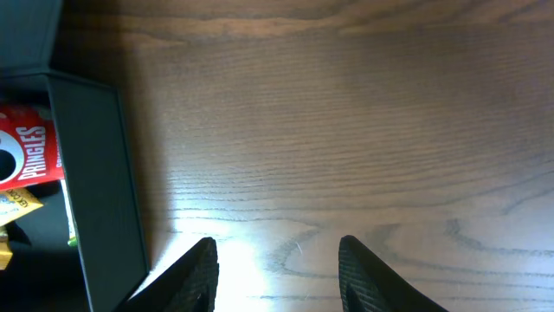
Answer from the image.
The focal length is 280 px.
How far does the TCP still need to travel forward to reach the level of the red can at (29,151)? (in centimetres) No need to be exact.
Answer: Estimated 11 centimetres.
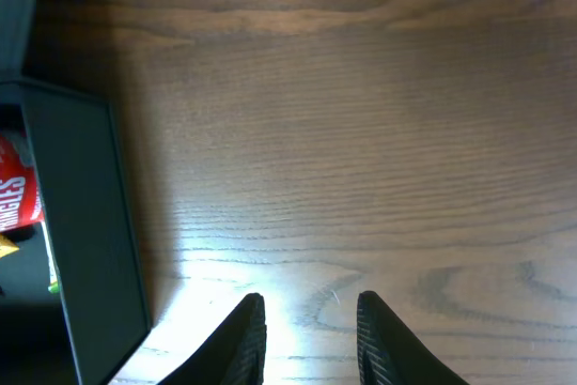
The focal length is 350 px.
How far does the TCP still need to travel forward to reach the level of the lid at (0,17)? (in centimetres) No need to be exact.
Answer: Estimated 13 centimetres.
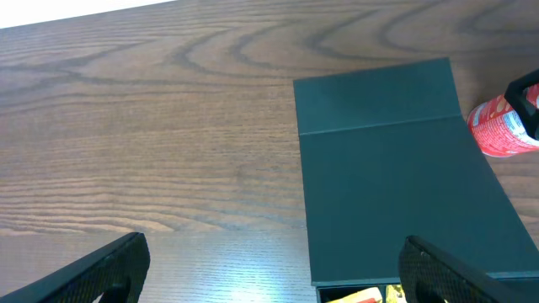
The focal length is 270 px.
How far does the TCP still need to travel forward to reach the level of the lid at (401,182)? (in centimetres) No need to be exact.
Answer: Estimated 18 centimetres.
